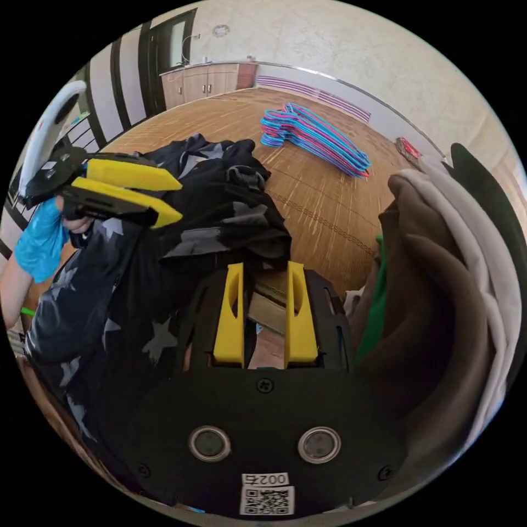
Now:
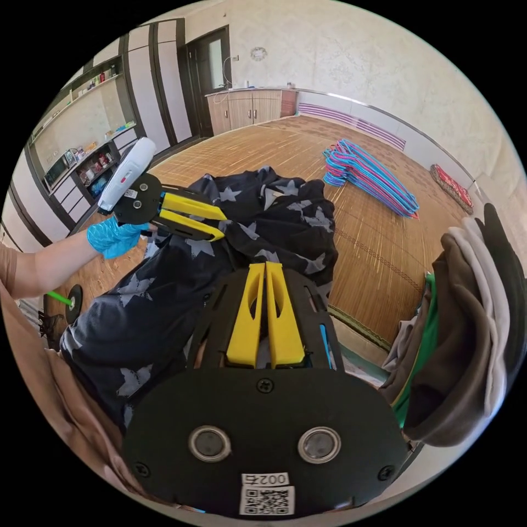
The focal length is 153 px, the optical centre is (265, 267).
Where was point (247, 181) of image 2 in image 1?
[173, 152]
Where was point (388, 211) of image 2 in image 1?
[336, 171]
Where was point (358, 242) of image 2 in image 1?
[290, 201]
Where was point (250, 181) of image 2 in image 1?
[175, 151]
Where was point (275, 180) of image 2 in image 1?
[202, 146]
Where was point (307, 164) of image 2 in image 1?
[245, 129]
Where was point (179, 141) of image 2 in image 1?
[132, 125]
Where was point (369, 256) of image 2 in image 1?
[303, 216]
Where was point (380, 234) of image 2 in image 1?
[322, 193]
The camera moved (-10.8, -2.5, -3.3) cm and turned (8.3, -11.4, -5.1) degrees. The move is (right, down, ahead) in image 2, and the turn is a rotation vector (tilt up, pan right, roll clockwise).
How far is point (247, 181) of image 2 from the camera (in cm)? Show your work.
Match in image 1: (173, 152)
Lens distortion: too large to triangulate
Estimated depth ~ 43.4 cm
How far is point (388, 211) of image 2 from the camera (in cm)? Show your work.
Match in image 1: (336, 171)
Lens distortion: too large to triangulate
Estimated depth ~ 43.1 cm
